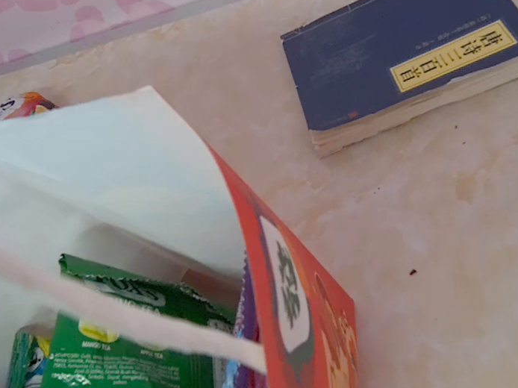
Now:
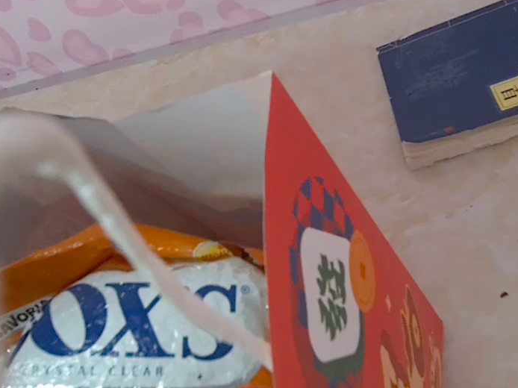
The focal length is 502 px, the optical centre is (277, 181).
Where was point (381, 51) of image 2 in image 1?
[285, 38]
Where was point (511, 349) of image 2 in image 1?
[422, 324]
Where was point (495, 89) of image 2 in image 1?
[395, 71]
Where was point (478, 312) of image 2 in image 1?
[390, 292]
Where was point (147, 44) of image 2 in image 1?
[45, 43]
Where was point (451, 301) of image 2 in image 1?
[364, 284]
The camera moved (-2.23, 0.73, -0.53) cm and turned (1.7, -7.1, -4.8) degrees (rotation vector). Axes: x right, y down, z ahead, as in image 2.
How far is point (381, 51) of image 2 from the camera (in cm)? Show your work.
In image 1: (285, 38)
Lens distortion: small, but non-square pixels can throw off triangulation
Depth: about 47.3 cm
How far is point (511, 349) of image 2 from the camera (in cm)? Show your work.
In image 1: (422, 324)
Lens distortion: small, but non-square pixels can throw off triangulation
Depth: about 32.5 cm
